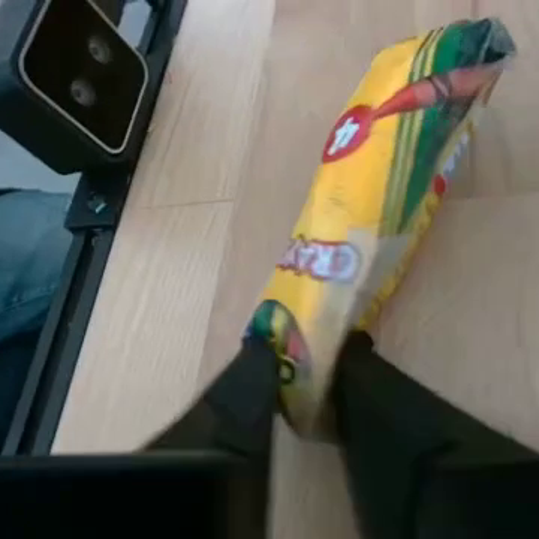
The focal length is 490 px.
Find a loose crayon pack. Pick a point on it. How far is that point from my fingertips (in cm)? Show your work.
Where the fingertips would meet: at (300, 354), depth: about 10.9 cm
Loose crayon pack: at (387, 210), depth: about 9.1 cm
Ahead = object depth - fingertip depth = 9.1 - 10.9 = -1.8 cm
Right of the fingertips: about 1.4 cm
Down from the fingertips: about -3.0 cm
Distance = sqrt(ahead^2 + right^2 + down^2) = sqrt((-1.8)^2 + 1.4^2 + (-3.0)^2) = 3.8 cm
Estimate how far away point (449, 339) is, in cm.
9.5
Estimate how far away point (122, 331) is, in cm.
12.7
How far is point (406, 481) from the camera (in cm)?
6.2
